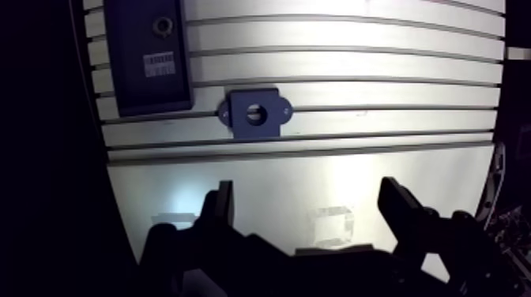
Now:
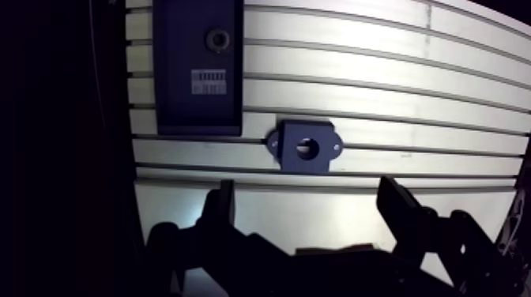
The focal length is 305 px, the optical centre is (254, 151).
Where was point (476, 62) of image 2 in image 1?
[426, 14]
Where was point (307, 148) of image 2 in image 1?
[259, 116]
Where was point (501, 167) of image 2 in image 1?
[473, 121]
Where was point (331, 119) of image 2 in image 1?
[278, 85]
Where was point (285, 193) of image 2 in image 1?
[244, 161]
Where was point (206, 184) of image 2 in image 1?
[171, 160]
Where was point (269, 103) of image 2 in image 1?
[216, 76]
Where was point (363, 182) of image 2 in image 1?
[320, 144]
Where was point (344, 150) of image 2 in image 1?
[294, 114]
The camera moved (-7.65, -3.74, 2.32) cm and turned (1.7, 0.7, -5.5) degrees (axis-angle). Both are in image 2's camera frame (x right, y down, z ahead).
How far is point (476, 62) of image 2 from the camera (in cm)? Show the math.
Match in image 1: (426, 14)
Lens distortion: too large to triangulate
Depth by eye ~ 40.7 cm
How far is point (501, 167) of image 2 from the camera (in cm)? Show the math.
Match in image 1: (473, 121)
Lens distortion: too large to triangulate
Depth by eye ~ 48.2 cm
